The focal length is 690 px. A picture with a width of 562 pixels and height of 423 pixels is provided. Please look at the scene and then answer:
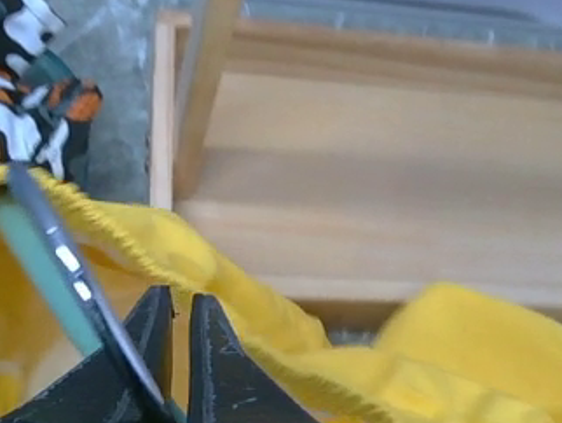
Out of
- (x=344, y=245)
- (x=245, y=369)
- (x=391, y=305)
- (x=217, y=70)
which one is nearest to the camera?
(x=245, y=369)

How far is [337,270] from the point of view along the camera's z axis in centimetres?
50.3

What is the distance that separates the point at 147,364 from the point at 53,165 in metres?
0.298

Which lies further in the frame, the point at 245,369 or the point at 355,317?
the point at 355,317

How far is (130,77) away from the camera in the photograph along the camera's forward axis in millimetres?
551

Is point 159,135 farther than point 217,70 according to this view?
Yes

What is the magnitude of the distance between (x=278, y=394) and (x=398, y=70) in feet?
1.743

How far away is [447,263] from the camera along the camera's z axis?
529 millimetres

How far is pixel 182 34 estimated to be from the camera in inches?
20.63

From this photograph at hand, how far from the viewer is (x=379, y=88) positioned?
1.972 ft

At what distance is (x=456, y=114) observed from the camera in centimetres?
60.8

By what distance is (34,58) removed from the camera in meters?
0.432

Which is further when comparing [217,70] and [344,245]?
[344,245]

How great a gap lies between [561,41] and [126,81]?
1.466 feet

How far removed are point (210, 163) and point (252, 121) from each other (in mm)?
55

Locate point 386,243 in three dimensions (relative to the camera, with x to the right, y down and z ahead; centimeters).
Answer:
(7.8, 2.5, 52.5)

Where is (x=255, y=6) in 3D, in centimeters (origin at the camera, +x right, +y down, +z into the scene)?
(-2.4, -18.9, 63.3)

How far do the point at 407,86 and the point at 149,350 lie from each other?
0.534 metres

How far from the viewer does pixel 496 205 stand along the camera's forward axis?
0.569 metres

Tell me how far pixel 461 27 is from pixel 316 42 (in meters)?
0.197

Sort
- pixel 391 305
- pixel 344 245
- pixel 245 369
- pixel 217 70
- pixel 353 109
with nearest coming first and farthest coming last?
pixel 245 369, pixel 217 70, pixel 391 305, pixel 344 245, pixel 353 109

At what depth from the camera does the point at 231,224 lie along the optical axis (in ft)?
1.637

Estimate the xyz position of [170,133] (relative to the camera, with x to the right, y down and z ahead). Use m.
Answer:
(-0.077, -0.053, 0.466)
